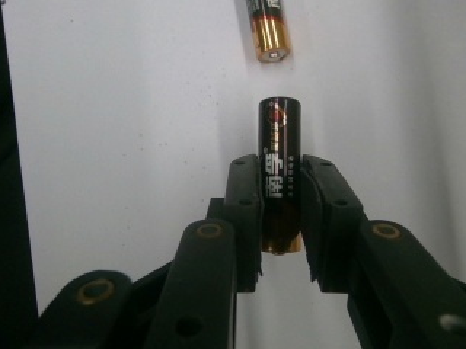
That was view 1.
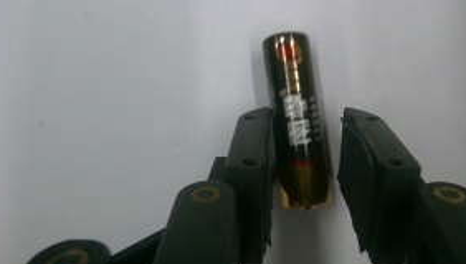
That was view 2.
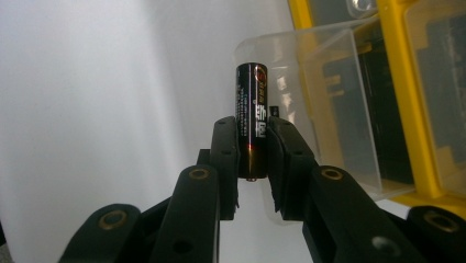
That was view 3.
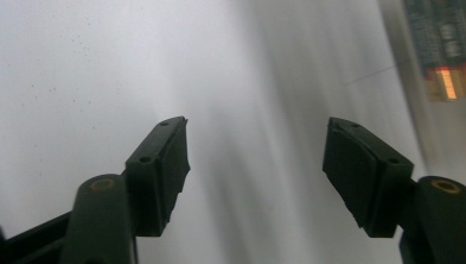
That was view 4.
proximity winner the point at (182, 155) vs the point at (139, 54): the point at (182, 155)
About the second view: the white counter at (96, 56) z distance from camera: 122 mm
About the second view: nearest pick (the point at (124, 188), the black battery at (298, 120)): the black battery at (298, 120)
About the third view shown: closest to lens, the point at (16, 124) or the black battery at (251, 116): the black battery at (251, 116)
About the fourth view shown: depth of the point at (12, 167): 138 mm
